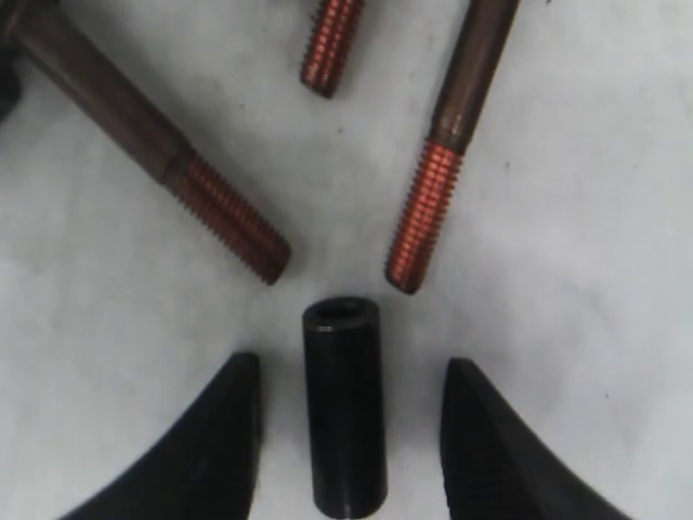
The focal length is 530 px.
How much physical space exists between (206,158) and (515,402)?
0.086m

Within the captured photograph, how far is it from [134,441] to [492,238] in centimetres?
8.7

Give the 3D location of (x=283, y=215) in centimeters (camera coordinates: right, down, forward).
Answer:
(-1.3, -0.4, 10.7)

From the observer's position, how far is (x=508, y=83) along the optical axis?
106 mm

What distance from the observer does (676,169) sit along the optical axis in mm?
113

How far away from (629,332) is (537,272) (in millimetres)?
27

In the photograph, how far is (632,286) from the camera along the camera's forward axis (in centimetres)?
11.8

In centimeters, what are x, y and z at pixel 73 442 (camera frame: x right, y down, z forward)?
(-5.8, 4.3, 11.4)

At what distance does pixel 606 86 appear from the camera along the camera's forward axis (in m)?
0.108

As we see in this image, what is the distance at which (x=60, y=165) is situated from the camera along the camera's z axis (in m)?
0.101

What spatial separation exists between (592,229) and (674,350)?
0.036 metres

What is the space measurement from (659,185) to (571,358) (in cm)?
4.2

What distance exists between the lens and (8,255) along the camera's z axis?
103 millimetres

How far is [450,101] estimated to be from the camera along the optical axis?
3.94 inches

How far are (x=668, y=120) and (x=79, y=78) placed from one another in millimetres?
113

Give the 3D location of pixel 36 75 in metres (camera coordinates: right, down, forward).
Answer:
(-0.056, -0.029, 0.097)

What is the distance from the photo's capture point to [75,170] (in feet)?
0.332

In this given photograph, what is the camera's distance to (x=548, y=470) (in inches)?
3.04
